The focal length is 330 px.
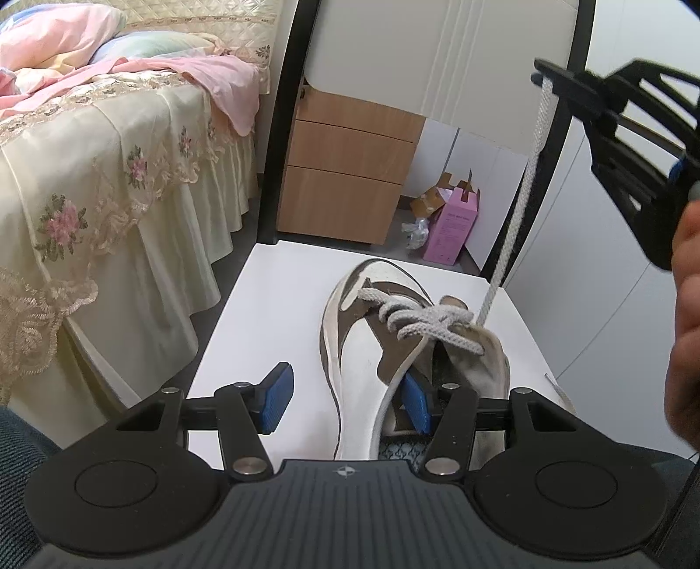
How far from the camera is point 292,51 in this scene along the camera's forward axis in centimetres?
26.3

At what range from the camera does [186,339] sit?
1.472ft

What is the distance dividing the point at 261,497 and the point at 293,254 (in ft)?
1.126

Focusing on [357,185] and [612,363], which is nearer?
[612,363]

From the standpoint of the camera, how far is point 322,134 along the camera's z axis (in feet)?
2.820

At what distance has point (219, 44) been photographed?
79.3 centimetres

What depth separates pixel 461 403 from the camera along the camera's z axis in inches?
3.35

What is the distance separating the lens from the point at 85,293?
0.721ft

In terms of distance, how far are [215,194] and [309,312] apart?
450 mm

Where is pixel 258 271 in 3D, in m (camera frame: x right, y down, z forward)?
(-0.093, -0.023, 0.343)

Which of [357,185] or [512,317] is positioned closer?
[512,317]

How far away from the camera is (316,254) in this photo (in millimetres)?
389

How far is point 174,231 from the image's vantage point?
18.20 inches

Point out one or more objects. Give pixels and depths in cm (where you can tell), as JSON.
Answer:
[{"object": "bed", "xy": [110, 175], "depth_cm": 25.8}, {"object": "pink box", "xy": [455, 223], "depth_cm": 111.3}, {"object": "white shoelace", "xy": [521, 206]}, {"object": "white chair seat", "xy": [271, 307], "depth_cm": 30.7}, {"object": "wooden drawer cabinet", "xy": [346, 175], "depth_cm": 95.3}]

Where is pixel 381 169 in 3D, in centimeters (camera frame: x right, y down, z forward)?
(11.3, -37.5, 94.9)

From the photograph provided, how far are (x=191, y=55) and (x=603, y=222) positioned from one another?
114.5 centimetres

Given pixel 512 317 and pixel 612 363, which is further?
pixel 612 363

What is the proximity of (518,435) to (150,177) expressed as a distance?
46.1 centimetres
